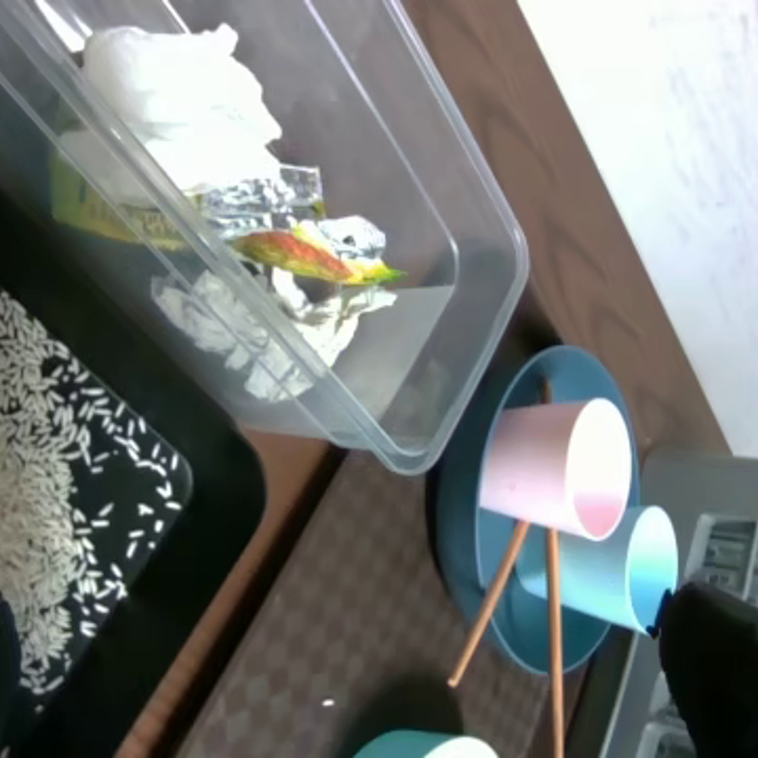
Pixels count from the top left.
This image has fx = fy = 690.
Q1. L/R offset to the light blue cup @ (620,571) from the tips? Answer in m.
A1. 0.164 m right

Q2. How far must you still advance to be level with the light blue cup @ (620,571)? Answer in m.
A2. about 0.233 m

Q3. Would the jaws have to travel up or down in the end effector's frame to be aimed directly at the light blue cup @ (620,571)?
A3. down

